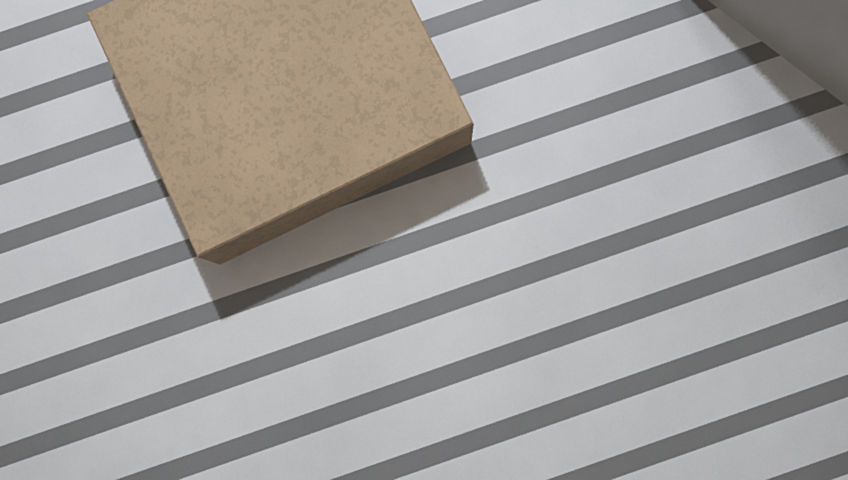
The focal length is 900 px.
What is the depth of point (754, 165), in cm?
39.5
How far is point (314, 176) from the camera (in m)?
0.361
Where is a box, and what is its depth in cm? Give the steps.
Location: (278, 106)
Endpoints: (146, 142), (417, 12)
Span in the image = sqrt((417 - 146)^2 + (142 - 12)^2) = 301 px
True span ≈ 12.3 cm
Depth = focal length * true span / span in the image = 900 * 12.3 / 301 = 36.8 cm
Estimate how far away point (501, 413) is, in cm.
38.5
